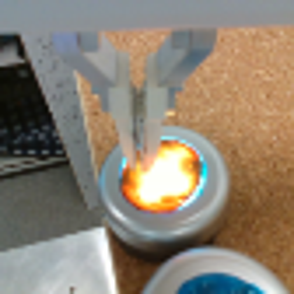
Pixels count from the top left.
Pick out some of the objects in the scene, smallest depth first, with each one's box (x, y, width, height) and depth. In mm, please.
- round silver container: [144, 248, 146, 46]; 156 mm
- round silver container: [98, 126, 130, 130]; 172 mm
- grey metal panel: [0, 228, 119, 66]; 621 mm
- grey metal panel: [21, 35, 77, 171]; 1032 mm
- black keyboard: [0, 63, 63, 95]; 1606 mm

